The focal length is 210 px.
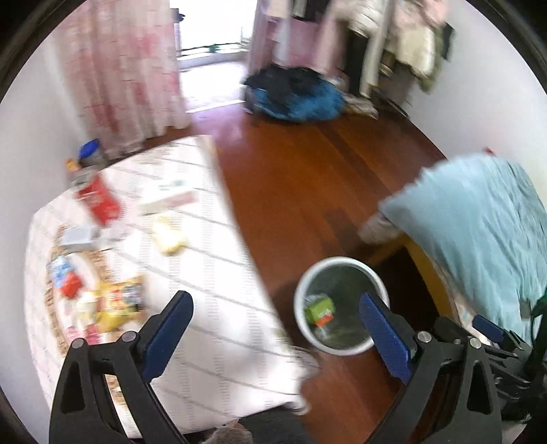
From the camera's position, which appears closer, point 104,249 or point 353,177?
point 104,249

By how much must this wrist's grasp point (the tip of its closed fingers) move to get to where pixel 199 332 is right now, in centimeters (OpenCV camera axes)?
(-10.7, 10.7, 13.0)

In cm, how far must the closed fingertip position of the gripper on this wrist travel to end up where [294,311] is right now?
63.5

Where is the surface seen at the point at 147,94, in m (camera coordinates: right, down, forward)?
(-0.699, -0.758, 0.806)

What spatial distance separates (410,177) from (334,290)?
1027 millimetres

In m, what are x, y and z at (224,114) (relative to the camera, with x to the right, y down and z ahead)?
(-0.337, -0.776, 1.202)

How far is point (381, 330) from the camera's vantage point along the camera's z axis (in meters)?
0.08

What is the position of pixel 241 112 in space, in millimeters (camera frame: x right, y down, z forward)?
(-227, -806, 1230)

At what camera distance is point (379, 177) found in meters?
1.09

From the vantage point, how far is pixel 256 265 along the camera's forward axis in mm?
772

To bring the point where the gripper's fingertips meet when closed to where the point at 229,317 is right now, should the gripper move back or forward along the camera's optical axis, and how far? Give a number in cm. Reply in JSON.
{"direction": "forward", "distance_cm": 14.7}

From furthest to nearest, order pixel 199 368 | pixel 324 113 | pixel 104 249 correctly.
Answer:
pixel 324 113 > pixel 104 249 > pixel 199 368

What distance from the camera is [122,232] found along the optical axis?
311mm

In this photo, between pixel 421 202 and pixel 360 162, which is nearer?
pixel 421 202

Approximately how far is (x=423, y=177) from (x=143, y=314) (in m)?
0.62

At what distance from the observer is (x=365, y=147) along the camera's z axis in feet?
4.00

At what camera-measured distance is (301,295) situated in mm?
469

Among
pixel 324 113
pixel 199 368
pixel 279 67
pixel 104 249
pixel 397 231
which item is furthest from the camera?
pixel 324 113

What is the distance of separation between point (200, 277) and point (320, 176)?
2.880ft

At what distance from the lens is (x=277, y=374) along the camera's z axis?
247 millimetres

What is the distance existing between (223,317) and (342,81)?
4.873ft

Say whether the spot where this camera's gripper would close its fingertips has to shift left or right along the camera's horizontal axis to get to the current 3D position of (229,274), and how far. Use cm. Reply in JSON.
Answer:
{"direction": "left", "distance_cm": 6.8}

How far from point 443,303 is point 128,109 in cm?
155.8

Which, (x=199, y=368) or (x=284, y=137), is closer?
(x=199, y=368)

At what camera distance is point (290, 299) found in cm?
73.0

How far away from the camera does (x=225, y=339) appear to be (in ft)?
0.86

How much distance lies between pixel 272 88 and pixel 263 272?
101.1cm
